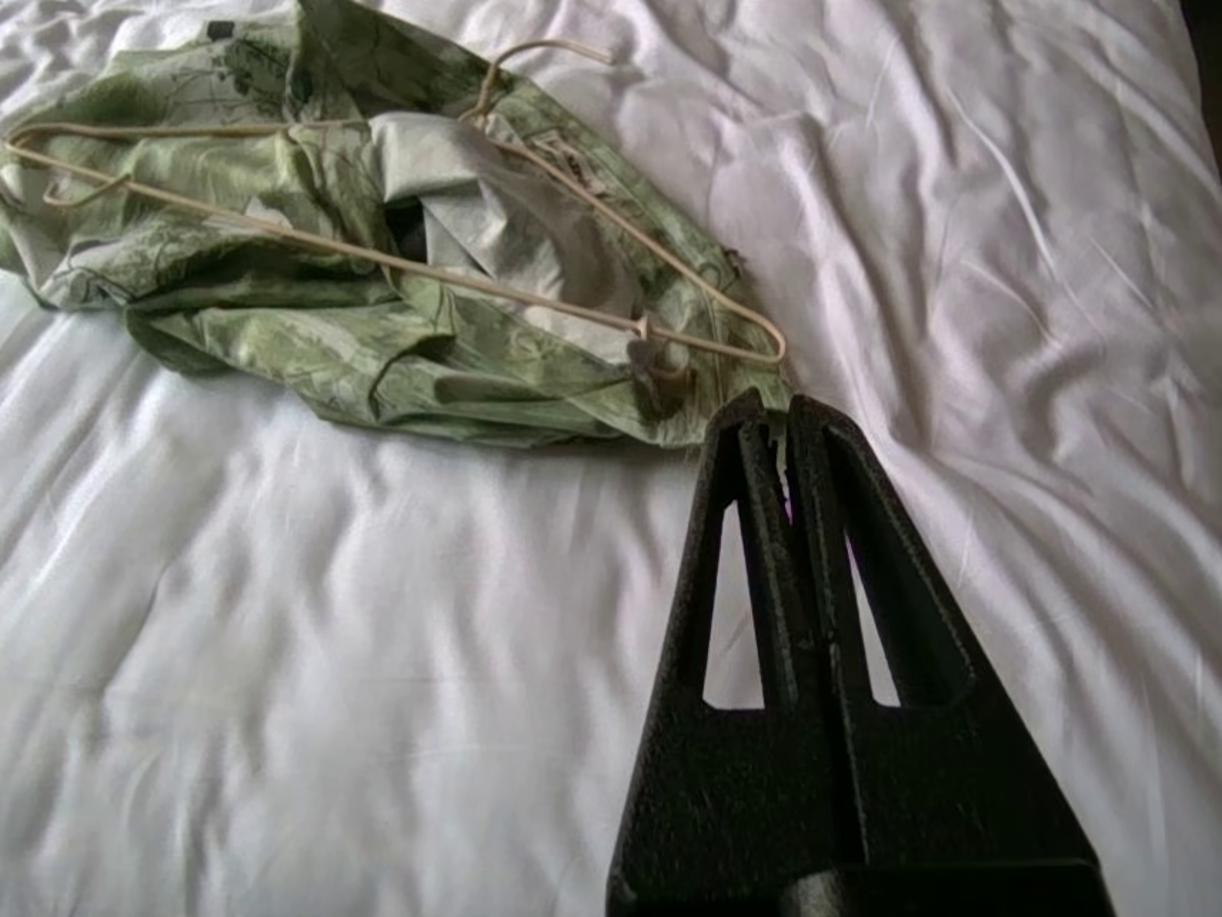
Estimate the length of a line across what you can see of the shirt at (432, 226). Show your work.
Actual size ≈ 39.4 cm
Opposite edges: (21, 120), (761, 311)
Size in the image = sqrt((761 - 21)^2 + (311 - 120)^2) = 764 px
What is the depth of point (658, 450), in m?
0.434
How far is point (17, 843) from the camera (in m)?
0.337
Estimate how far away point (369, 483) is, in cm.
42.1
